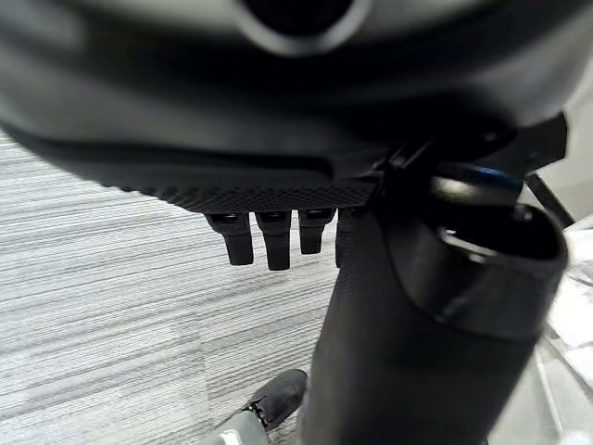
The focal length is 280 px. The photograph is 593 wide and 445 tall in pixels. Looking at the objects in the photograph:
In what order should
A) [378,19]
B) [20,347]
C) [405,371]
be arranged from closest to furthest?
[378,19] → [405,371] → [20,347]

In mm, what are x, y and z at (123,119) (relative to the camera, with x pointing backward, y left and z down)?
(-56, 37, -23)

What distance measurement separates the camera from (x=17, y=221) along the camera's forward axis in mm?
561

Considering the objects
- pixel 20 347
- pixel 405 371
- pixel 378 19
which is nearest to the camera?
pixel 378 19

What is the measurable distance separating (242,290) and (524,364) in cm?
55.5

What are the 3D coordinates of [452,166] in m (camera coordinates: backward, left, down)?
(-0.071, -0.036, -0.017)

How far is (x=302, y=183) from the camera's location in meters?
0.073

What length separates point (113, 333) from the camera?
0.524m

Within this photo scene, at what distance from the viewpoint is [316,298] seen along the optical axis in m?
0.605

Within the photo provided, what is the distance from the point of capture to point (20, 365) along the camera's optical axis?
479mm

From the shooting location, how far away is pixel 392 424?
7.6cm

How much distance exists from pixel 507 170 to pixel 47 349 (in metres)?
0.704

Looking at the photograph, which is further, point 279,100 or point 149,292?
point 149,292

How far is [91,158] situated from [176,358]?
56.1cm

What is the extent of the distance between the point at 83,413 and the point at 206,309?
25.1cm

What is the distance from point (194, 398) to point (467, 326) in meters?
0.581

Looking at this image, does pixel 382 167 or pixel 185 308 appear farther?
pixel 185 308

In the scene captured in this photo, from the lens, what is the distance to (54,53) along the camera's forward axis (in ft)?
0.148

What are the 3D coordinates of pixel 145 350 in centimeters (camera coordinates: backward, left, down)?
(-52.2, 30.3, 21.8)

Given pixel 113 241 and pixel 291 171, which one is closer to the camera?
pixel 291 171

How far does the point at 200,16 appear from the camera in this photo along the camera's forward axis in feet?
0.142

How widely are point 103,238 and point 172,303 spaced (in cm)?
20.1

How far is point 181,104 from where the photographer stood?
54 millimetres
